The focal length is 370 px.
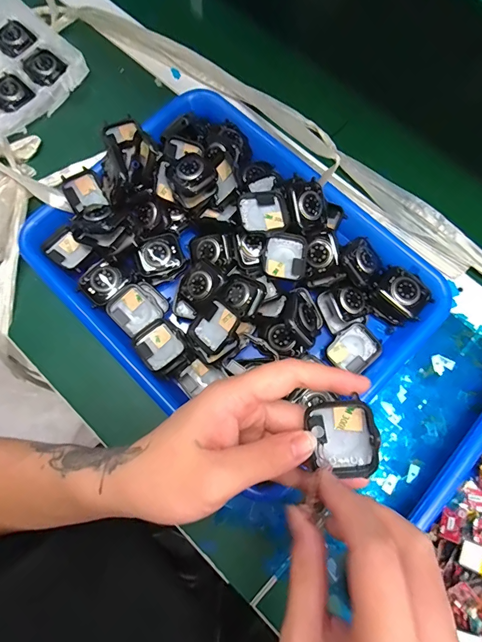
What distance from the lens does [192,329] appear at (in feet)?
1.06

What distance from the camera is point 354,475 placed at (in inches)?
8.17

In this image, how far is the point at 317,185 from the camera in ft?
1.08

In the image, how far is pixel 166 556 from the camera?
1.144 ft

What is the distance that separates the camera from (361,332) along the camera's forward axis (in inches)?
12.79

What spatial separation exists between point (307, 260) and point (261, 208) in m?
0.06

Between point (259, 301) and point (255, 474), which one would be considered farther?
point (259, 301)

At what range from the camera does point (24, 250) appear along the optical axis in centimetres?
34.2

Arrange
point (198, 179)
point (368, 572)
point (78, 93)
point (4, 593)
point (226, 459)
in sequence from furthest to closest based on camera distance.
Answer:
point (78, 93)
point (198, 179)
point (4, 593)
point (226, 459)
point (368, 572)

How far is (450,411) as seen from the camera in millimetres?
321

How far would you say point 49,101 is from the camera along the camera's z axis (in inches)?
15.63

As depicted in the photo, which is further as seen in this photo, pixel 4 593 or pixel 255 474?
pixel 4 593

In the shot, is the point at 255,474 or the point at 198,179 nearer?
the point at 255,474

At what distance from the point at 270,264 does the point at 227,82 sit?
0.709 feet

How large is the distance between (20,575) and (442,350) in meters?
0.37

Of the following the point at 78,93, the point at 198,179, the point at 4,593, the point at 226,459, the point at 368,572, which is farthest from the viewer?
the point at 78,93

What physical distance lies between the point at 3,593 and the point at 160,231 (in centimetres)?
28.6

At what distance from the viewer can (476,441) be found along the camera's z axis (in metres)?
0.29

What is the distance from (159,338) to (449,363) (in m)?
0.26

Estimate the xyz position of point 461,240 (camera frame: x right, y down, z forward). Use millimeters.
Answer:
(202, -74, 339)

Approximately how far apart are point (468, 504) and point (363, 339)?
0.14 metres

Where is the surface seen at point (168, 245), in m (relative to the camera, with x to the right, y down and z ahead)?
(-0.066, -0.069, 0.339)

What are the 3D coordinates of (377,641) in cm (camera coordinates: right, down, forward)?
(5.1, 12.1, 13.9)
